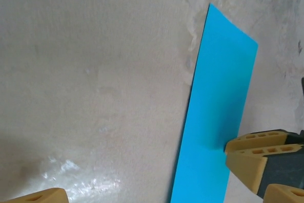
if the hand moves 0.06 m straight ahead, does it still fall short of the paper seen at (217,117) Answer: Yes
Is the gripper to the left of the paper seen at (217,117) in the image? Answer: Yes
